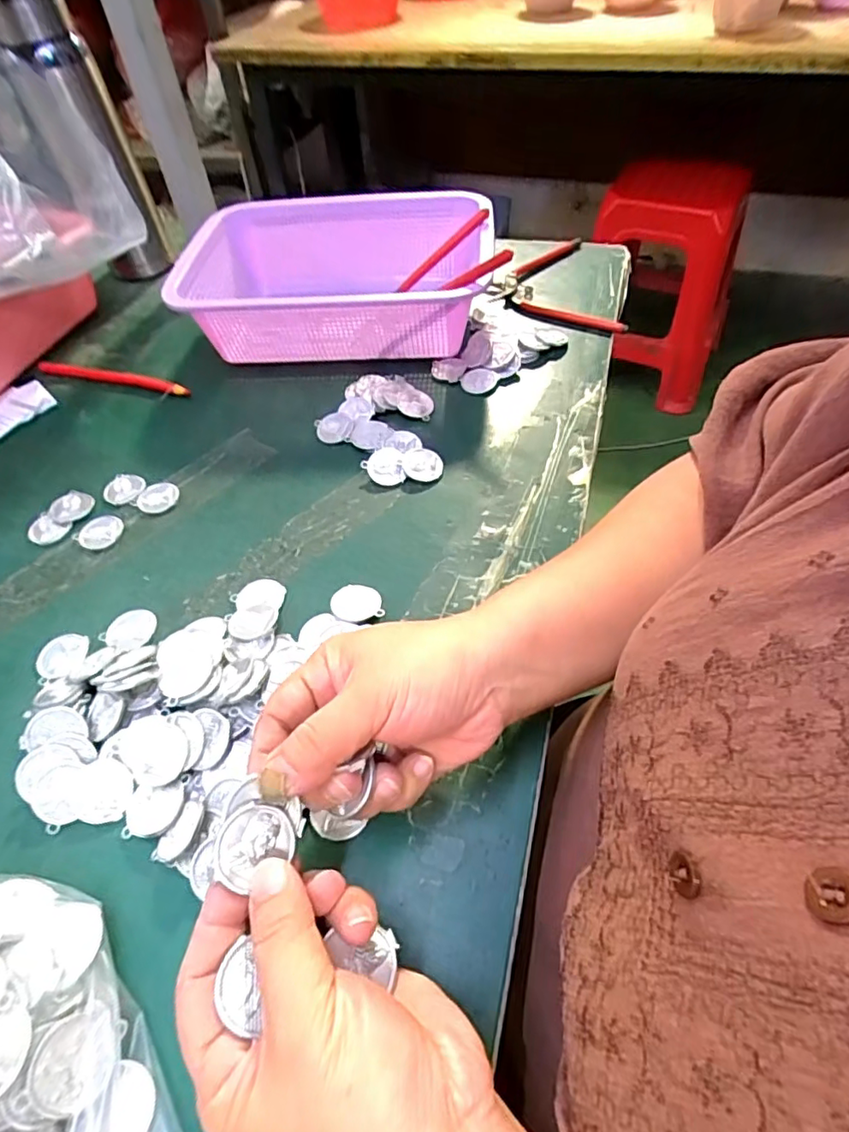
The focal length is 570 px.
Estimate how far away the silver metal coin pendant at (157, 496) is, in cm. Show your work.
Edges: (136, 498), (179, 498)
Physical size ≈ 3.1 cm
Apparent size = 179 - 136 = 43 px
Distance from the camera = focal length · physical size / apparent size = 570 · 3.1 / 43 = 41.1 cm
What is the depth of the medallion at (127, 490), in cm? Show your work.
Edges: (104, 489), (145, 489)
Physical size ≈ 3.1 cm
Apparent size = 145 - 104 = 41 px
Distance from the camera = focal length · physical size / apparent size = 570 · 3.1 / 41 = 43.1 cm
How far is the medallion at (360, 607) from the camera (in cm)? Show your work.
Edges: (329, 604), (382, 604)
Physical size ≈ 3.2 cm
Apparent size = 382 - 329 = 53 px
Distance from the camera = focal length · physical size / apparent size = 570 · 3.2 / 53 = 34.4 cm
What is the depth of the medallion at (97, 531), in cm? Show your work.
Edges: (77, 533), (122, 533)
Physical size ≈ 3.2 cm
Apparent size = 122 - 77 = 45 px
Distance from the camera = focal length · physical size / apparent size = 570 · 3.2 / 45 = 40.5 cm
